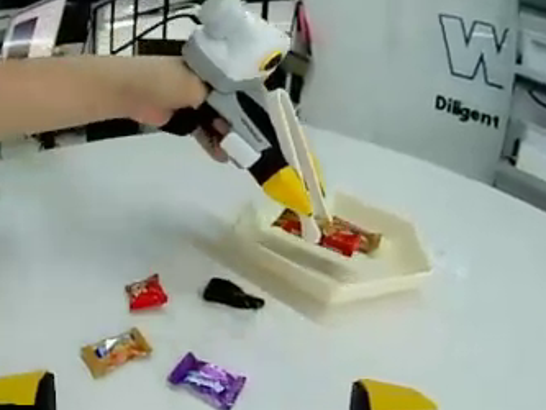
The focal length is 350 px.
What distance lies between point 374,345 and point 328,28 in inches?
107.98

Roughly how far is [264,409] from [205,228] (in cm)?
23.6

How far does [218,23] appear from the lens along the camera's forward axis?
24.6 cm

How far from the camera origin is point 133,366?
191 millimetres

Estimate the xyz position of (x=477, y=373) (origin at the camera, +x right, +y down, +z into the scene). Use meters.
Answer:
(0.175, 0.128, 0.223)

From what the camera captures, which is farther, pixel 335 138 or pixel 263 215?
pixel 335 138

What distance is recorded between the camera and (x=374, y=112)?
250.3 centimetres

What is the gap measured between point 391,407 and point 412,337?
0.665 ft

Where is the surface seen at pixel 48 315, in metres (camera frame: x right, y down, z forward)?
(-0.167, 0.085, 0.213)

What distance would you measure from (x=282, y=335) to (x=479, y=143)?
2526mm

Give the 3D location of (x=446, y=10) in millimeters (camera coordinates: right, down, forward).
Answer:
(1372, -1419, 2058)

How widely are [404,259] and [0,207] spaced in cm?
50.3

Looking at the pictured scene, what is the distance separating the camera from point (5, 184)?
0.432 meters

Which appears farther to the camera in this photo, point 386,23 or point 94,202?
point 386,23

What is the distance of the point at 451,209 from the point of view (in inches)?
22.98

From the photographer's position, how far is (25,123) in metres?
0.235

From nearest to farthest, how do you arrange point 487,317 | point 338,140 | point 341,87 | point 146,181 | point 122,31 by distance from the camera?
1. point 487,317
2. point 146,181
3. point 338,140
4. point 341,87
5. point 122,31

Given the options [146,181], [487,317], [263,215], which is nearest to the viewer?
[487,317]

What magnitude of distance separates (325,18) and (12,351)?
289.7 centimetres

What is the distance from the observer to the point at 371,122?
99.89 inches

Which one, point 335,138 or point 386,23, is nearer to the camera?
point 335,138

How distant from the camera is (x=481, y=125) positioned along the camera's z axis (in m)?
2.148

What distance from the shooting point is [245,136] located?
282 mm
